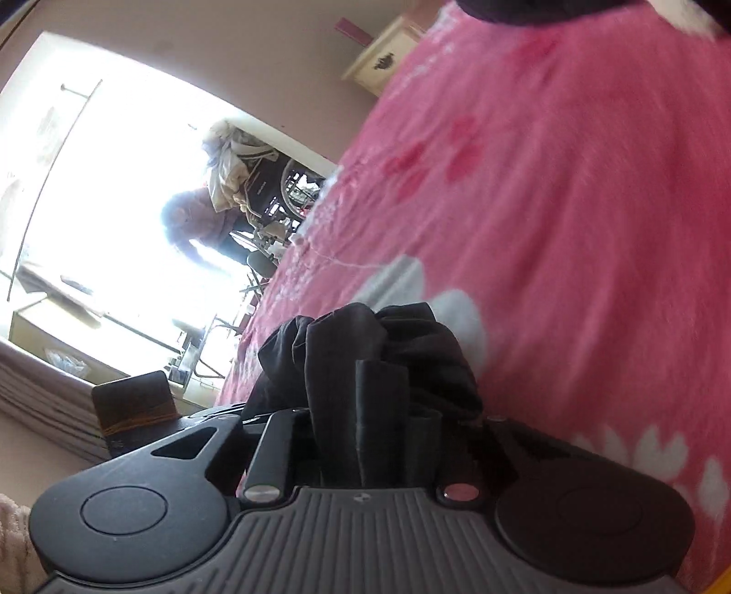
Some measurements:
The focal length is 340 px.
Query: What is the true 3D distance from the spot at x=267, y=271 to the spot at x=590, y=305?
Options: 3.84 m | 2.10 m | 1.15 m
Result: 2.10 m
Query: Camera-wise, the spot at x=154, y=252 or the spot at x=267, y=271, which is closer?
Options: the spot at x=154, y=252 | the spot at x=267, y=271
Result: the spot at x=267, y=271
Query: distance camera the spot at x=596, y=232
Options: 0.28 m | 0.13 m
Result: 0.13 m
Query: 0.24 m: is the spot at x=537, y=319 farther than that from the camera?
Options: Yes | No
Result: No
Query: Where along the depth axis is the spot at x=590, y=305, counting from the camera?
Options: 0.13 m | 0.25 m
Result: 0.13 m
